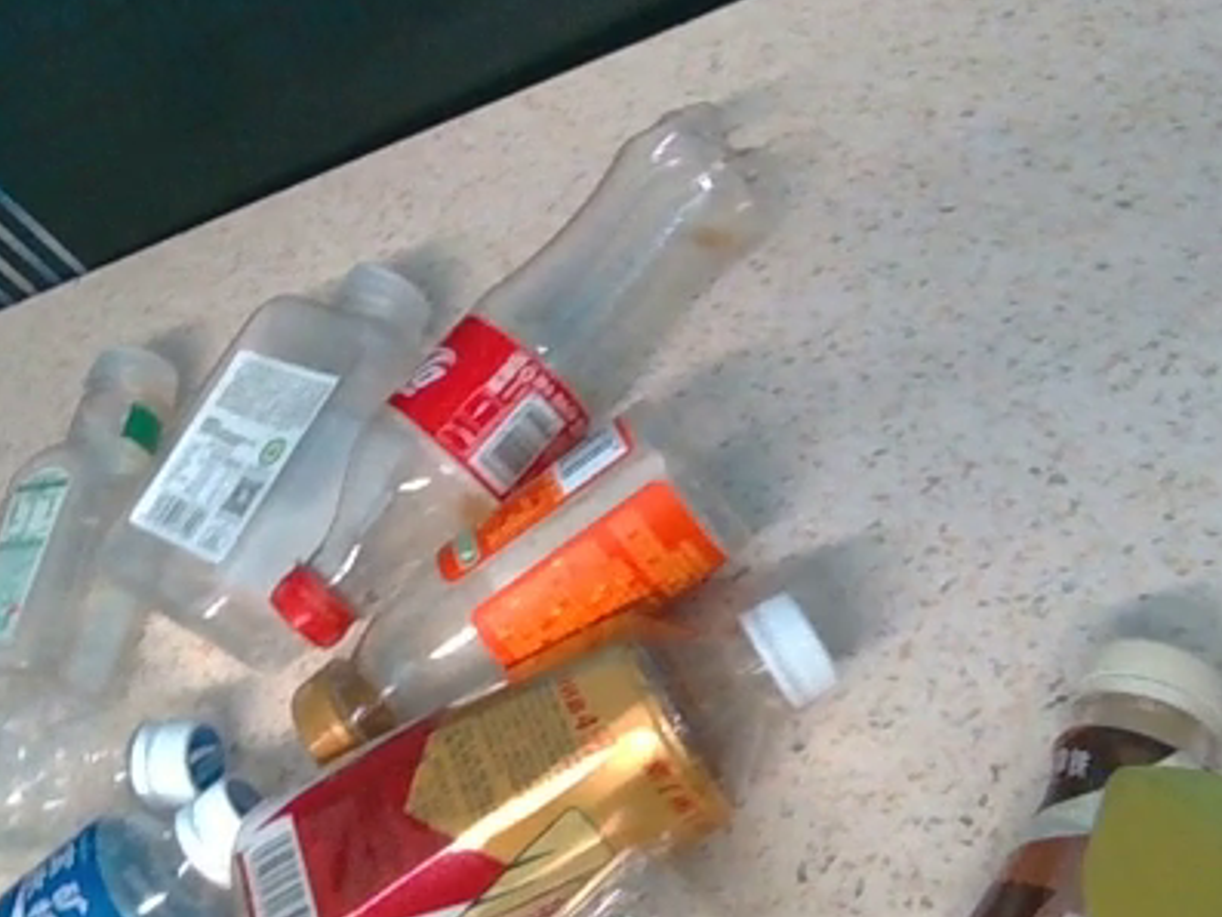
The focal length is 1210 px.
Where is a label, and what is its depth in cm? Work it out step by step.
Position in the image: (201, 500)
Endpoints: (173, 542), (287, 363)
Apparent size = √((287 − 173)² + (542 − 363)²) = 212 px
True size ≈ 8.3 cm
Depth = focal length × true size ÷ apparent size = 1210 × 8.3 ÷ 212 = 47.4 cm
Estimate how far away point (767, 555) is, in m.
0.40
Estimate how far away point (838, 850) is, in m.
0.34
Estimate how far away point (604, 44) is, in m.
0.58
